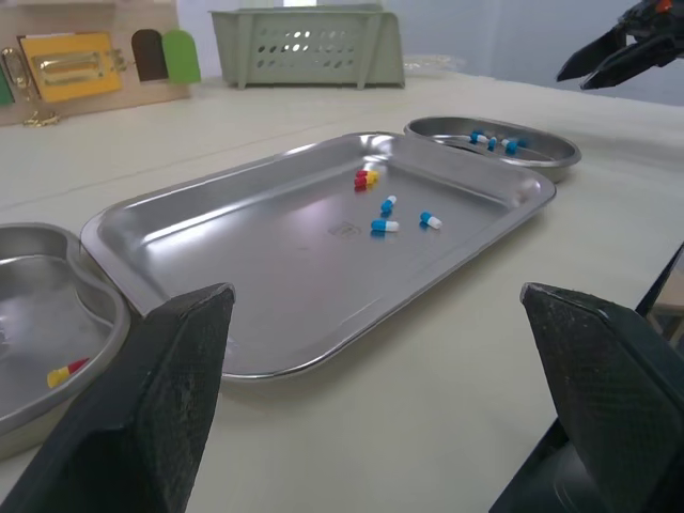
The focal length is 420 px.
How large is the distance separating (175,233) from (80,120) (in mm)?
390

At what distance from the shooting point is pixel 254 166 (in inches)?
13.74

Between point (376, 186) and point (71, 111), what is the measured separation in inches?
18.40

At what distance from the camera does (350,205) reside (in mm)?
341

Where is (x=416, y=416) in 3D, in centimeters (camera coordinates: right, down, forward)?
(2.9, 6.8, 17.5)

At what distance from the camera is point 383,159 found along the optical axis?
1.375 ft

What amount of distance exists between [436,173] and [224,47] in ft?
1.63

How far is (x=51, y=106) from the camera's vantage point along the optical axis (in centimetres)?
54.8

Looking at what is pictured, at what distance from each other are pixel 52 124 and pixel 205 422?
621 millimetres

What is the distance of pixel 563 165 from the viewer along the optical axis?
0.37m

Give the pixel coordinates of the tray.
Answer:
(267,267)

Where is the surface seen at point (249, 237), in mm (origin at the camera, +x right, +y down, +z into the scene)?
(-69, -10, 295)

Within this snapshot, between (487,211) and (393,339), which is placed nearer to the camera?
(393,339)

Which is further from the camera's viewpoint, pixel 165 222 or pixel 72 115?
pixel 72 115

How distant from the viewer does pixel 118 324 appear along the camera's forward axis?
19.5 cm

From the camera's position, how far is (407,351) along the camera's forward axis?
8.13 inches

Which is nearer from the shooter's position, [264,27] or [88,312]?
[88,312]

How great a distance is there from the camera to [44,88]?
0.53 metres
